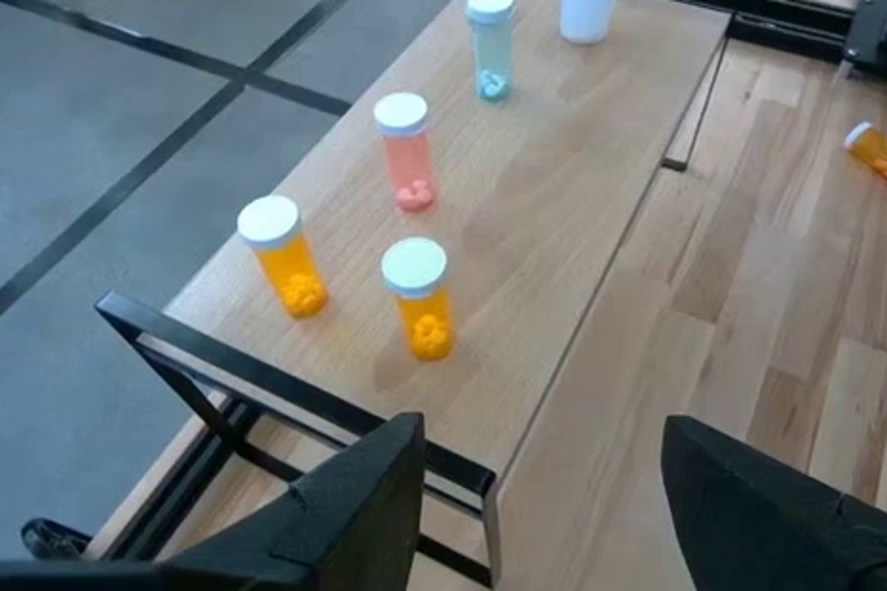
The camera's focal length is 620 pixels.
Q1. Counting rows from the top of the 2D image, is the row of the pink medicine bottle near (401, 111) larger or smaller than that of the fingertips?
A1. Smaller.

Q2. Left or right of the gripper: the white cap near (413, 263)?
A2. Left.

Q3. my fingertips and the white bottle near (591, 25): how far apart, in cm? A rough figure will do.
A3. ~39 cm.

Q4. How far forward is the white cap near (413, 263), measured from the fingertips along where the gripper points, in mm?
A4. ~149 mm.

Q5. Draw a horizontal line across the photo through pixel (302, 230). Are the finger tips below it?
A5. Yes.

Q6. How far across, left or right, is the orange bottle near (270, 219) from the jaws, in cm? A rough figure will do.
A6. Left 11 cm.

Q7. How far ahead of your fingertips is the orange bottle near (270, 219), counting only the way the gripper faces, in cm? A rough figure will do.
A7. ~17 cm.

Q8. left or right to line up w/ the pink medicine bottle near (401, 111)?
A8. Left.

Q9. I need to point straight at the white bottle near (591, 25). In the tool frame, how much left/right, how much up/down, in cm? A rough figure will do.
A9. Right 5 cm, up 11 cm.

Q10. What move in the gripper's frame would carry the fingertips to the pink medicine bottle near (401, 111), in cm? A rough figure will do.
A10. Left 6 cm, up 6 cm, forward 22 cm.

